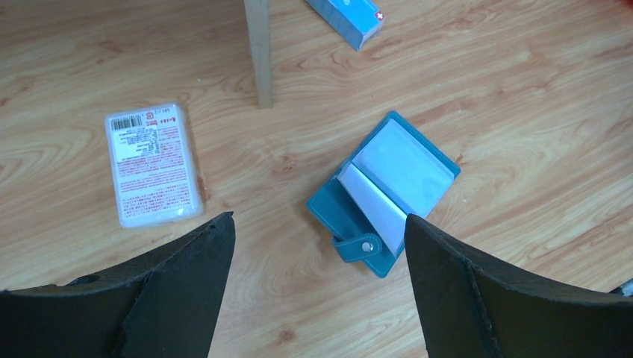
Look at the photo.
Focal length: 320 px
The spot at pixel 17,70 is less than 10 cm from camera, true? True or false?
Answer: False.
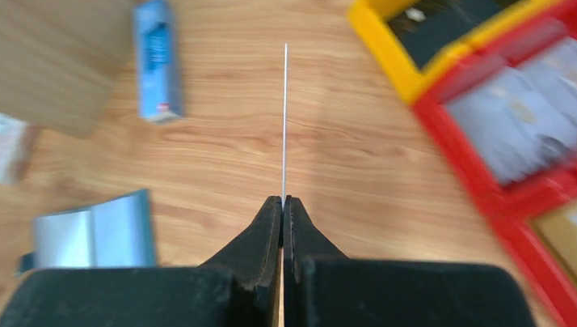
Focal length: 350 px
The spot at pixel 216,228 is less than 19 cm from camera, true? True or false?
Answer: False.
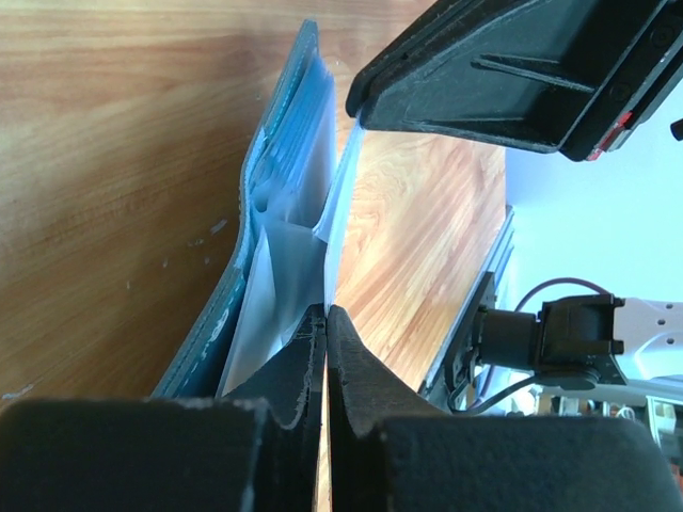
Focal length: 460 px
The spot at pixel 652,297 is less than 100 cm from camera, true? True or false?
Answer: True.
